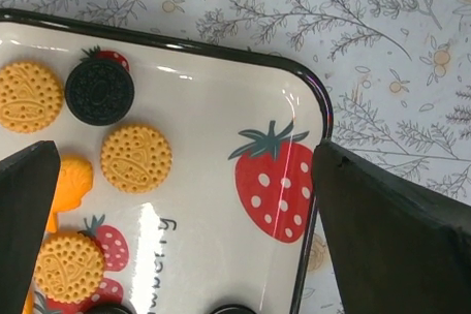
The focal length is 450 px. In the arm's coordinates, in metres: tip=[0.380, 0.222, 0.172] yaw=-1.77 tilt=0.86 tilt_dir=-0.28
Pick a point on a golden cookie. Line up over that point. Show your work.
Golden cookie: pixel (136, 150)
Going straight down, the gripper lands at: (166, 118)
Offset right in the image: about -0.020 m
Offset up in the image: about -0.020 m
Image right, in the arm's axes = (cos(yaw), sin(yaw)) = (cos(-1.77), sin(-1.77)) = (-0.198, -0.980)
Image up, in the arm's axes = (-sin(yaw), cos(yaw)) = (0.980, -0.198)
Move = offset right * image right + offset up * image up = -0.020 * (-0.198, -0.980) + (-0.020) * (0.980, -0.198) = (-0.016, 0.024) m
New position = tip + move = (0.380, 0.222) + (-0.016, 0.024) = (0.364, 0.246) m
Distance to move = sqrt((-0.016)^2 + 0.024^2) = 0.029 m
Lined up before moving (within 0.02 m)? 0.029 >= 0.02, so no
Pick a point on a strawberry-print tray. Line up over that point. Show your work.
Strawberry-print tray: pixel (207, 238)
Going straight down, the gripper lands at: (166, 118)
Offset right in the image: about 0.029 m
Offset up in the image: about -0.086 m
Image right, in the arm's axes = (cos(yaw), sin(yaw)) = (cos(-1.77), sin(-1.77)) = (-0.198, -0.980)
Image up, in the arm's axes = (-sin(yaw), cos(yaw)) = (0.980, -0.198)
Move = offset right * image right + offset up * image up = 0.029 * (-0.198, -0.980) + (-0.086) * (0.980, -0.198) = (-0.090, -0.011) m
New position = tip + move = (0.380, 0.222) + (-0.090, -0.011) = (0.290, 0.211) m
Distance to move = sqrt((-0.090)^2 + (-0.011)^2) = 0.091 m
Lined up before moving (within 0.02 m)? 0.091 >= 0.02, so no
